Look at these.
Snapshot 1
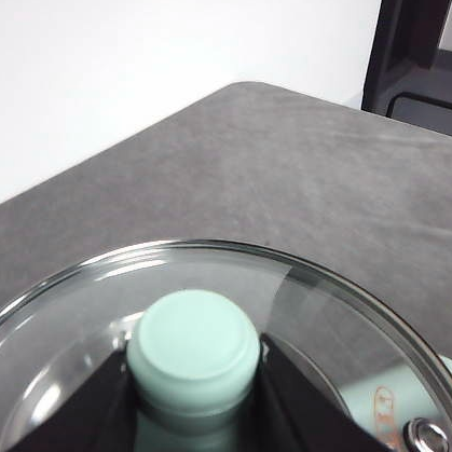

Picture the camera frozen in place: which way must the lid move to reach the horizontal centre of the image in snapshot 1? right
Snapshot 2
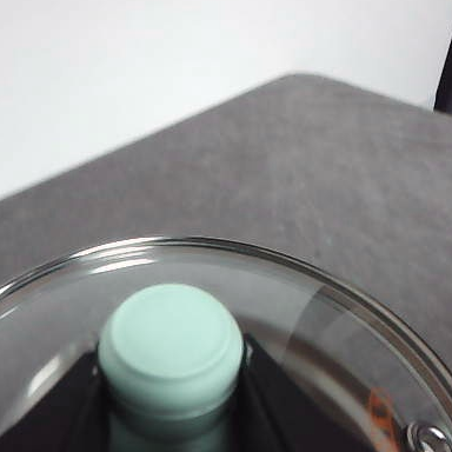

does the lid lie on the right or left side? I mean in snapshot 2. right
